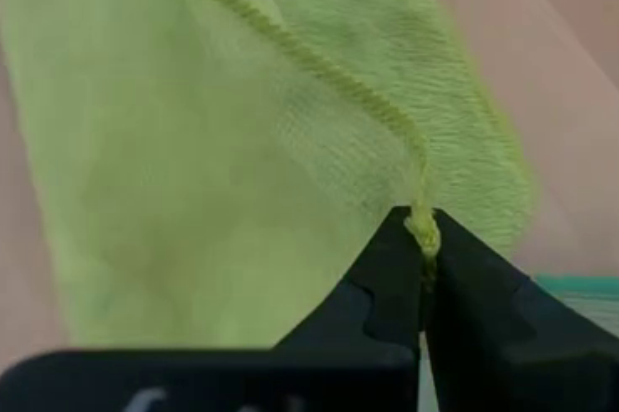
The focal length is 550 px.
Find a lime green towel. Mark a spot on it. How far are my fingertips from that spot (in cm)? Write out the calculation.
Where the fingertips would meet: pixel (429, 229), depth ~ 10.9 cm
Lime green towel: pixel (221, 173), depth ~ 17.9 cm
Ahead = object depth - fingertip depth = 17.9 - 10.9 = 7.0 cm
Right of the fingertips ~ -6.1 cm
Down from the fingertips ~ -0.7 cm
Total distance = sqrt(ahead**2 + right**2 + down**2) = sqrt(7.0**2 + (-6.1)**2 + (-0.7)**2) = 9.3 cm
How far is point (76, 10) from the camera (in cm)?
19.1
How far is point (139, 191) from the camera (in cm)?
17.6
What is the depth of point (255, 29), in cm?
19.0
